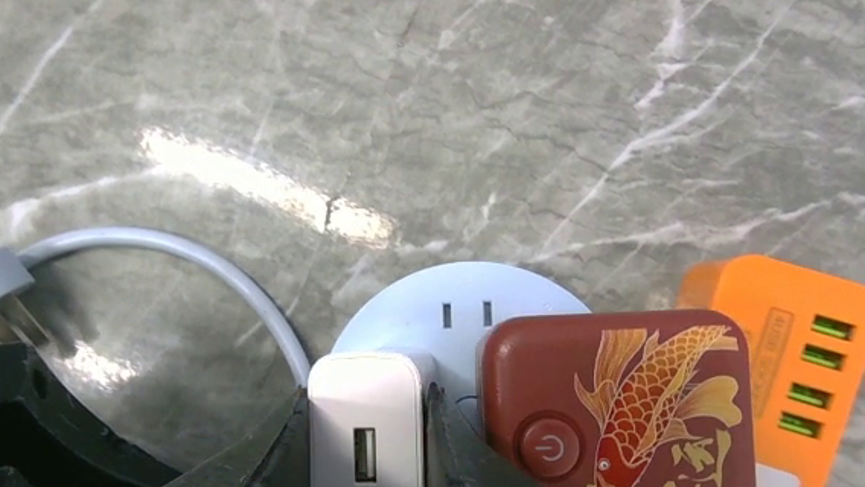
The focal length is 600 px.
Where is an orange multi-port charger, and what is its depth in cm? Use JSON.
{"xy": [797, 366], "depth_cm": 17.1}
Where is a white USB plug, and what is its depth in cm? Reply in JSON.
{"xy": [366, 472], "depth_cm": 14.0}
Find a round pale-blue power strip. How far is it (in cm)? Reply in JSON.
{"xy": [462, 297], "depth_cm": 18.5}
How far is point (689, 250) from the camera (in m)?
0.20
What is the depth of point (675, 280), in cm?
20.4
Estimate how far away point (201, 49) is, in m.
0.21
